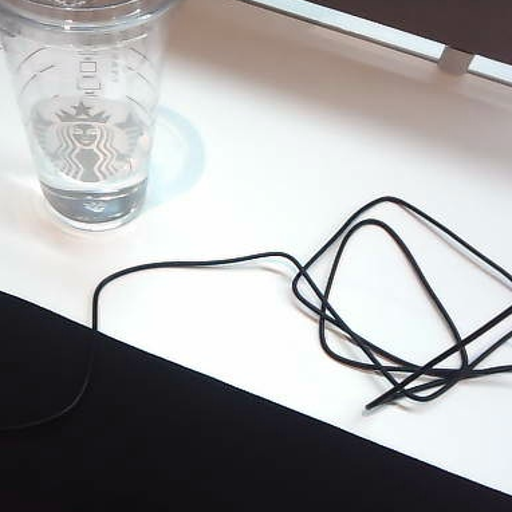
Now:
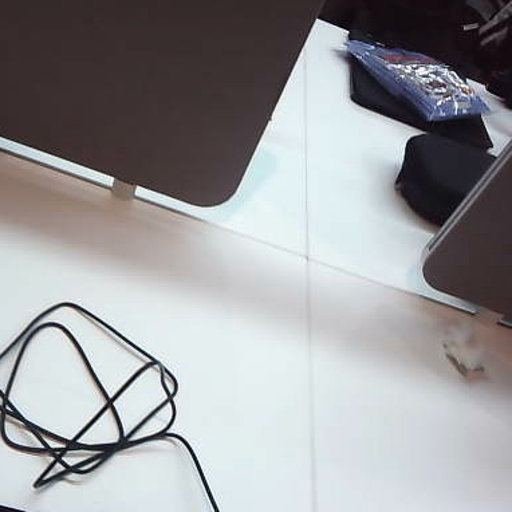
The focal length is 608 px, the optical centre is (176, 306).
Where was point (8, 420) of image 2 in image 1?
[328, 327]
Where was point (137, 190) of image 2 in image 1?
[473, 63]
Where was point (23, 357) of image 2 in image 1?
[342, 256]
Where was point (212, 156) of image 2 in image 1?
out of view
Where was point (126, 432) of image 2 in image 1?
[471, 358]
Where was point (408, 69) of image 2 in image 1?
out of view
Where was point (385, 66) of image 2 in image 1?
out of view
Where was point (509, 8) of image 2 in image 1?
out of view
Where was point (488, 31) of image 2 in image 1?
out of view
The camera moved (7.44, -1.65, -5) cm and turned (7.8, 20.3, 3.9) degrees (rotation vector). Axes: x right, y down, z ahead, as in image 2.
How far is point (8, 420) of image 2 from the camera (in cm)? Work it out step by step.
Same point in image 1: (328, 327)
Lens distortion: small
With the camera's turn undone = (328, 327) rotated by (-7.8, -20.3, -3.9) degrees = (114, 407)
Parallax in x = 114 - 8 = 106 px
Pixels from centre = 114 - 176 = -62 px
Depth = (focal length * move right - pixels from centre * move ahead) / parallax = (608 * 7.44 - (-62) * (-5)) / 106 = (4523.52 - 310) / 106 = 4213.52 / 106 = 39.8 cm
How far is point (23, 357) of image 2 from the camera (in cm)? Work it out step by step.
Same point in image 1: (342, 256)
Lens distortion: small
With the camera's turn undone = (342, 256) rotated by (-7.8, -20.3, -3.9) degrees = (121, 336)
Parallax in x = 121 - 23 = 98 px
Pixels from centre = 121 - 176 = -55 px
Depth = (focal length * move right - pixels from centre * move ahead) / parallax = (608 * 7.44 - (-55) * (-5)) / 98 = (4523.52 - 275) / 98 = 4248.52 / 98 = 43.4 cm
